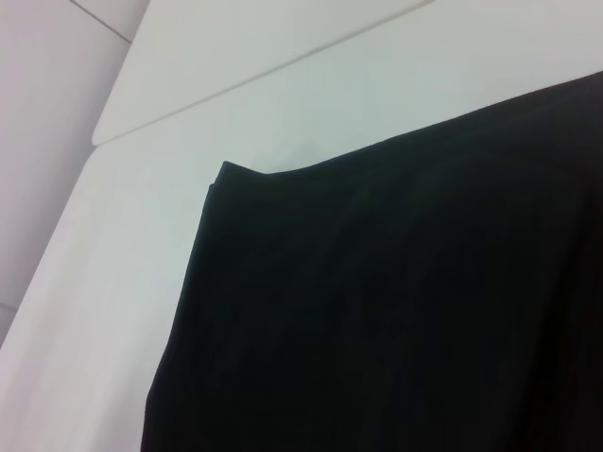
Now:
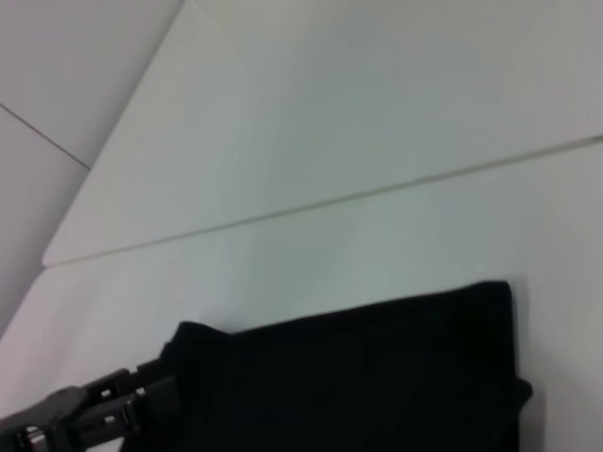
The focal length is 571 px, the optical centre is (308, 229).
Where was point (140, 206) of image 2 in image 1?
[188, 66]
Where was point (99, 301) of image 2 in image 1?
[154, 166]
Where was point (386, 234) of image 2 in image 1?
[494, 25]
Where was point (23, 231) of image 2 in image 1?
[69, 110]
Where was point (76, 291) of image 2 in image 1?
[129, 161]
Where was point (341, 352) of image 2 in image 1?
[444, 164]
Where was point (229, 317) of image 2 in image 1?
[299, 155]
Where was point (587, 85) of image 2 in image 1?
out of view
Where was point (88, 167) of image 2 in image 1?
[129, 42]
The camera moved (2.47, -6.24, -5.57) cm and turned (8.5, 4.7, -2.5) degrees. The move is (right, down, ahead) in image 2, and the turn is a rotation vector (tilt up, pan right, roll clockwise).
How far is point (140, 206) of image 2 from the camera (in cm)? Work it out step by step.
Same point in image 1: (188, 66)
Lens distortion: small
With the camera's turn undone = (188, 66) rotated by (-8.5, -4.7, 2.5) degrees = (148, 146)
Disparity in y = 146 - 206 = -60 px
Pixels from centre = 146 - 229 = -83 px
Depth = (focal length × move down - pixels from centre × move ahead) / disparity = (571 × (-6.24) - (-83) × (-5.57)) / (-60) = (-3563.04 - 462.31) / (-60) = -4025.35 / (-60) = 67.1 cm
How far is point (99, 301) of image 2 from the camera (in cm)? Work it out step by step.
Same point in image 1: (154, 166)
Lens distortion: small
With the camera's turn undone = (154, 166) rotated by (-8.5, -4.7, 2.5) degrees = (105, 243)
Disparity in y = 243 - 301 = -58 px
Pixels from centre = 243 - 229 = 14 px
Depth = (focal length × move down - pixels from centre × move ahead) / disparity = (571 × (-6.24) - 14 × (-5.57)) / (-58) = (-3563.04 - (-77.98)) / (-58) = -3485.06 / (-58) = 60.1 cm
